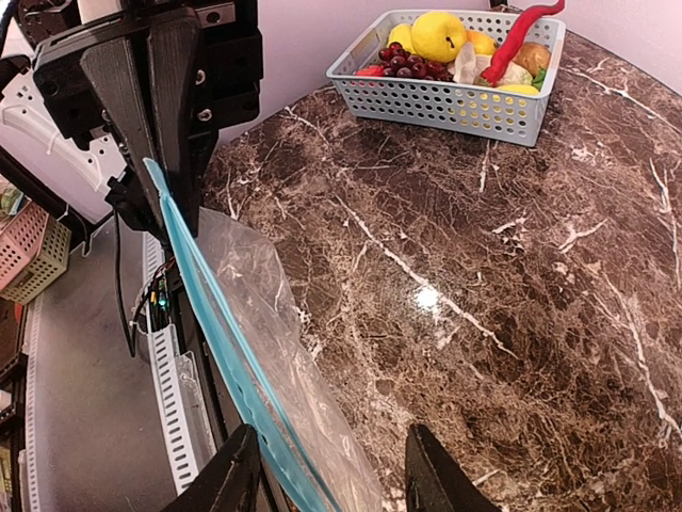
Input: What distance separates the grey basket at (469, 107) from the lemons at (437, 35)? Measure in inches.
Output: 4.7
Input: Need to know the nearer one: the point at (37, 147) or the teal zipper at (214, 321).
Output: teal zipper at (214, 321)
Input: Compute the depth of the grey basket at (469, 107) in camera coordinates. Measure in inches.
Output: 14.9
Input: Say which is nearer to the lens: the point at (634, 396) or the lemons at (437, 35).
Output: point at (634, 396)
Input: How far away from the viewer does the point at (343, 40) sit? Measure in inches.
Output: 23.6
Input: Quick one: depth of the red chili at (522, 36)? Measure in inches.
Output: 14.6
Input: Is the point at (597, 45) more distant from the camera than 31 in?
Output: no
